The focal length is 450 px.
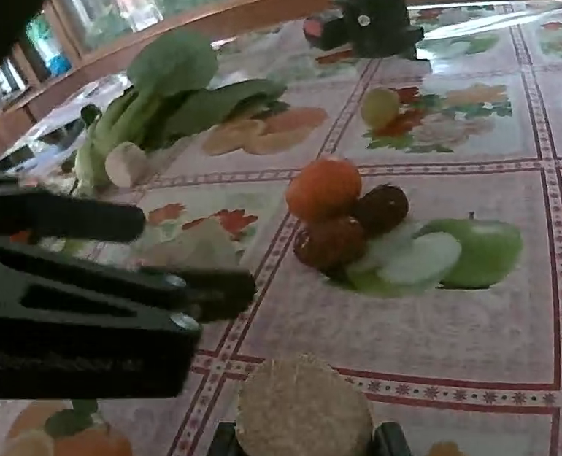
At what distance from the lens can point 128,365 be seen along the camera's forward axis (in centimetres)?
9.4

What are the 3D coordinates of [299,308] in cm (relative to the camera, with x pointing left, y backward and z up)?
(-0.7, -17.2, -3.1)

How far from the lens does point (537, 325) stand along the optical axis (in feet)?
0.418

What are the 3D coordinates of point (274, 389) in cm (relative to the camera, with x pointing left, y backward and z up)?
(0.2, -10.8, -4.1)

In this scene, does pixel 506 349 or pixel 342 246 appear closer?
pixel 506 349

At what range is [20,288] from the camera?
8.2cm

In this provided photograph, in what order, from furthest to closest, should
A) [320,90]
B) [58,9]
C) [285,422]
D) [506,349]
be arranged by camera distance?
[58,9] → [320,90] → [506,349] → [285,422]

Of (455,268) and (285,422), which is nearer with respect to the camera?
(285,422)

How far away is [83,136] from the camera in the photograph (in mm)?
484

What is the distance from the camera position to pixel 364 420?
0.323 feet

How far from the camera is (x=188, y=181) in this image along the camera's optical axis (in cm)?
28.5

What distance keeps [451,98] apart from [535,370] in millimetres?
201

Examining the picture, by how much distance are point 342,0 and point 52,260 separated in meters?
0.339

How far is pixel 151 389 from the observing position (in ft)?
0.325

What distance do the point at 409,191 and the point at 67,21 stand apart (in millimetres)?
1565

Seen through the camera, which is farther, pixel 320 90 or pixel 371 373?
pixel 320 90

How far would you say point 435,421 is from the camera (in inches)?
4.61

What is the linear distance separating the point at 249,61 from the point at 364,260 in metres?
0.350

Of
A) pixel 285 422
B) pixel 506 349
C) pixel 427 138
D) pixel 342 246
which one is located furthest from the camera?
pixel 427 138

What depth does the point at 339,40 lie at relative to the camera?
42.0 cm

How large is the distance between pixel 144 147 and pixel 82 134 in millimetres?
185

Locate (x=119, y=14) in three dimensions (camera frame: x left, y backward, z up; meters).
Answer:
(0.528, -1.308, 0.732)

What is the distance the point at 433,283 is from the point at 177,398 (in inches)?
4.15
